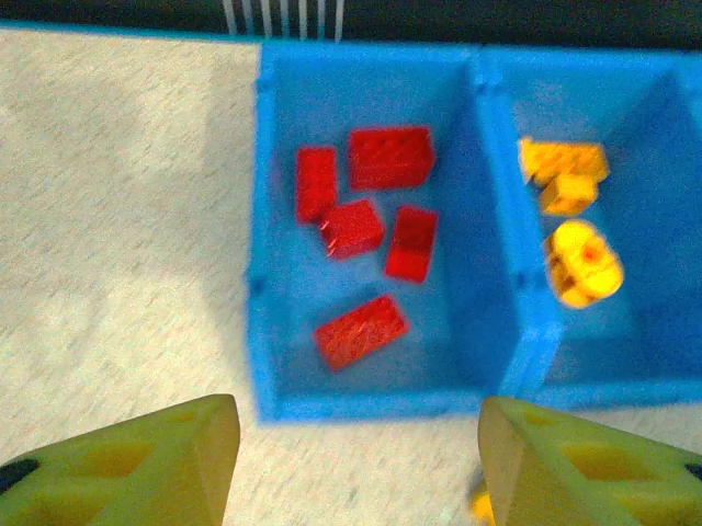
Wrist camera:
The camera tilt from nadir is 22°.
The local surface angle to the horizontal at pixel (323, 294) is 1°.
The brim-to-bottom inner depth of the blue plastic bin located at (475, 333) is 10.9 cm.
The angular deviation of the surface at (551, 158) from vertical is 84°.
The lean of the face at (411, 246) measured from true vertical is 86°.
